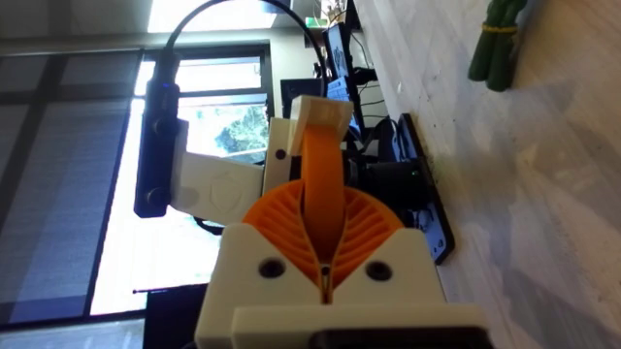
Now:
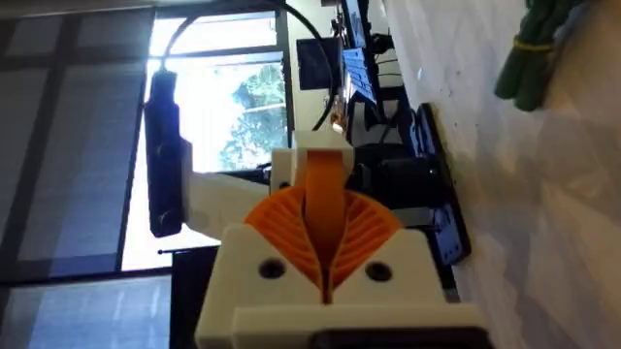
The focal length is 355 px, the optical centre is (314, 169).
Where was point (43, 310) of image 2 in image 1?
out of view
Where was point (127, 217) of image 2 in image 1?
[101, 257]
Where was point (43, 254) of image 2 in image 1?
[5, 297]
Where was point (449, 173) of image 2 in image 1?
[431, 173]
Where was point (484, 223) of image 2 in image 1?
[466, 213]
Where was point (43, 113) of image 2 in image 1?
[19, 150]
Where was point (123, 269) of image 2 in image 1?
[92, 312]
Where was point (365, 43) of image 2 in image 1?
[347, 73]
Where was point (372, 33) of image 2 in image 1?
[353, 66]
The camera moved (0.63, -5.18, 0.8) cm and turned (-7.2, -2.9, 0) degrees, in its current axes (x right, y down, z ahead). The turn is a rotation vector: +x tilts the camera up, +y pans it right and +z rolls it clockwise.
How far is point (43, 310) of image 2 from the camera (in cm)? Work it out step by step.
Same point in image 1: out of view, so can't triangulate
Depth by eye ~ 196.9 cm
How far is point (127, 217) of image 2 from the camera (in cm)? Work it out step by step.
Same point in image 1: (101, 257)
Lens distortion: small
Without the rotation = (101, 257) rotated by (7.2, 2.9, 0) degrees = (129, 209)
Disparity in y = 209 - 217 = -8 px, too small to triangulate
Depth by eye ~ 224.4 cm
